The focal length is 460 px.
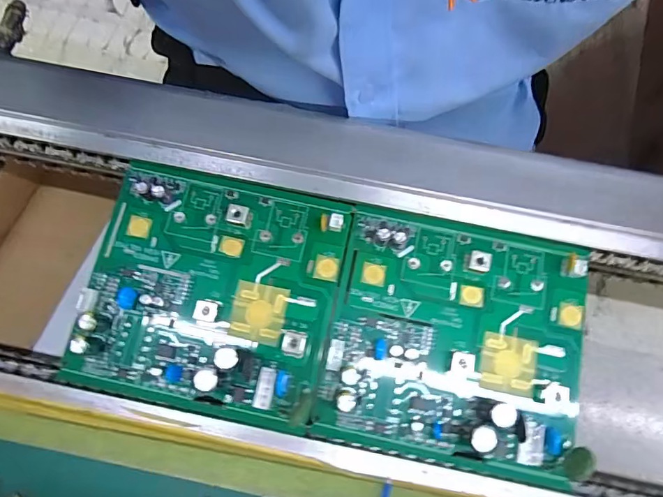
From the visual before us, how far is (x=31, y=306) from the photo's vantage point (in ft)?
1.194

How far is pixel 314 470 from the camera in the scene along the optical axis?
214mm

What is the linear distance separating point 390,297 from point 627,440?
226mm

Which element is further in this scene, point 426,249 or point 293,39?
point 426,249

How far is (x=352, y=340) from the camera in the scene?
24.0 cm

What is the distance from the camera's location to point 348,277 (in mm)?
249

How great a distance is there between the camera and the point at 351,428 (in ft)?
0.754

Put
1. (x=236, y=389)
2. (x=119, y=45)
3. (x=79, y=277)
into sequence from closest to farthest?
1. (x=236, y=389)
2. (x=79, y=277)
3. (x=119, y=45)

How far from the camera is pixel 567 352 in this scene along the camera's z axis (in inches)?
9.47

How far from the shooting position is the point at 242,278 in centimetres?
24.8

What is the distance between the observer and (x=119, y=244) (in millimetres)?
251

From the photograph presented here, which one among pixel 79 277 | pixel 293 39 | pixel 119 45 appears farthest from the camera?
pixel 119 45

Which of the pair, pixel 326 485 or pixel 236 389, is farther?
pixel 236 389

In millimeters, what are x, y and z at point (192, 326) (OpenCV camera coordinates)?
(-73, 41, 240)

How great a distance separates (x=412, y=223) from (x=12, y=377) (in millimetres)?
221

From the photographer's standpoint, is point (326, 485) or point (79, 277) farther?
point (79, 277)

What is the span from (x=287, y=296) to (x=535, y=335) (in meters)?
0.133

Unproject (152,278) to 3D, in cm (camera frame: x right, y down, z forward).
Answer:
(-9.7, 1.6, 24.7)

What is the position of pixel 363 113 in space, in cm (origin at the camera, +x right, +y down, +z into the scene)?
(1.9, -7.7, 26.3)

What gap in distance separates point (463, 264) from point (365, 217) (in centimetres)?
5.9

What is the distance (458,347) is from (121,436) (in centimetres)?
17.1

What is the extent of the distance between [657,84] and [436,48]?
397 millimetres

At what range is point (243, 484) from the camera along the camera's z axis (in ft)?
0.695
